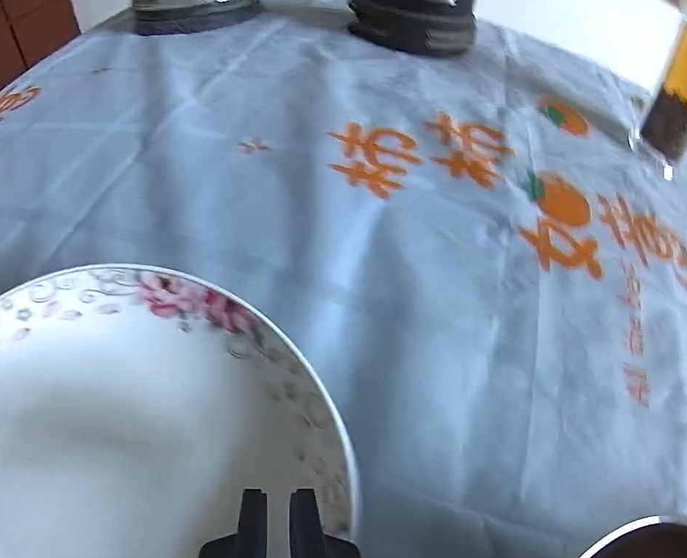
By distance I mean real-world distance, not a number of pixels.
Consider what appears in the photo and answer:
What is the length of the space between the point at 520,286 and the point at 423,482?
0.404ft

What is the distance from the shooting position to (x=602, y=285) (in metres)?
0.245

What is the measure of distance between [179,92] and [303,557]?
0.366 metres

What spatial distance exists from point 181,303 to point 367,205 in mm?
132

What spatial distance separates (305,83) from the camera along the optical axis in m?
0.356

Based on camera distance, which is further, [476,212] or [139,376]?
[476,212]

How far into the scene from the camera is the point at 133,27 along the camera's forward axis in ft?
1.578

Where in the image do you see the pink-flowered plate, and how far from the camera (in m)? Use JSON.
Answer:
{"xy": [92, 460], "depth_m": 0.141}

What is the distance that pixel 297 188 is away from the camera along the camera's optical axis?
0.264 m

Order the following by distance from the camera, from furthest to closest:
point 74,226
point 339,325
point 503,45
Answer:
point 503,45 → point 74,226 → point 339,325

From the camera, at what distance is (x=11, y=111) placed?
35.1 centimetres

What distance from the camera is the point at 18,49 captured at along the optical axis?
5.056 feet

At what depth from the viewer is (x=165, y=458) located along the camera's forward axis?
14.7cm

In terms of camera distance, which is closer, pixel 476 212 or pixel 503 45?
pixel 476 212

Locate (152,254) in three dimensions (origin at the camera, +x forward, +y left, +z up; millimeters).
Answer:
(227, 100, 16)

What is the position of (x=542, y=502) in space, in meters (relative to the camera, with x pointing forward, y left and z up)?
(0.162, -0.089, -0.088)

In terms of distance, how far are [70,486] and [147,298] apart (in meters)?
0.080

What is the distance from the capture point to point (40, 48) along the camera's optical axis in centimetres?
167.0
